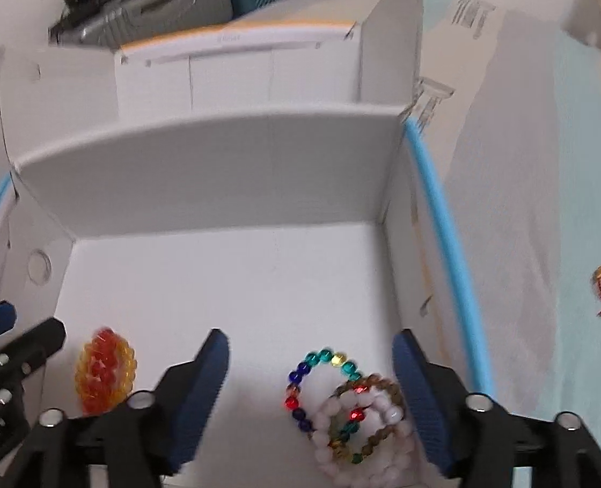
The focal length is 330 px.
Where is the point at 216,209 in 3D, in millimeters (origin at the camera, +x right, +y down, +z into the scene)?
(-73, -30, 281)

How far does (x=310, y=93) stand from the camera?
408 millimetres

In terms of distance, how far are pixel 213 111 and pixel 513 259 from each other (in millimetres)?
288

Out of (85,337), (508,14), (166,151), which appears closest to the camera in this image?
(166,151)

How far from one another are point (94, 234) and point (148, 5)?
1.955 feet

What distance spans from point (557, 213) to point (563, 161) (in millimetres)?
122

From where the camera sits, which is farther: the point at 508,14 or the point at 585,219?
the point at 508,14

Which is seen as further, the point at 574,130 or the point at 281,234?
the point at 574,130

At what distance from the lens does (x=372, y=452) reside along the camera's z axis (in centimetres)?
19.0

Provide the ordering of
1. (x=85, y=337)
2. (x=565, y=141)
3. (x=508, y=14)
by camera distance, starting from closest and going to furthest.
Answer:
1. (x=85, y=337)
2. (x=565, y=141)
3. (x=508, y=14)

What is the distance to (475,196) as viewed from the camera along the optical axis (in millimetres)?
312

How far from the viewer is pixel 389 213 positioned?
0.271m

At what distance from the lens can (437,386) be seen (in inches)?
3.05

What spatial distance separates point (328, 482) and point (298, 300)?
0.469 feet

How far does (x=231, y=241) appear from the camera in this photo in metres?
0.296

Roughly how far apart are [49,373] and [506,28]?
3.622 ft

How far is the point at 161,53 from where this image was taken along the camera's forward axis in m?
0.374

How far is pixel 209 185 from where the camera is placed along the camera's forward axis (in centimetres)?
25.6

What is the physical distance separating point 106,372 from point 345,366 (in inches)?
7.30

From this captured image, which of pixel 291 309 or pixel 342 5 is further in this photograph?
pixel 342 5

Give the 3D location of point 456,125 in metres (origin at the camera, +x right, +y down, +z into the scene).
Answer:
(0.206, -0.160, 0.386)

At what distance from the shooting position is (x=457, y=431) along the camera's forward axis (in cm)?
6.2

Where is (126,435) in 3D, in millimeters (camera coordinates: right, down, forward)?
(-40, 43, 58)
